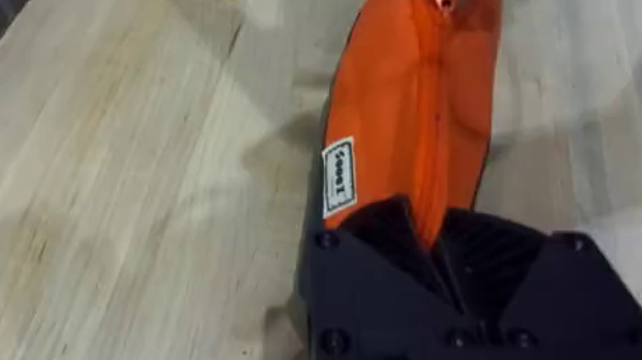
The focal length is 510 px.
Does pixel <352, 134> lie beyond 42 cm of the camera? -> No
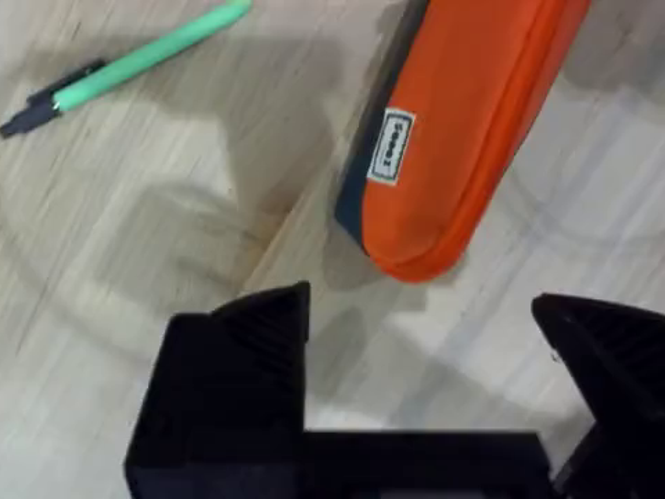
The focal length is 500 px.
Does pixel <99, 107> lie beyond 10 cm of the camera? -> Yes
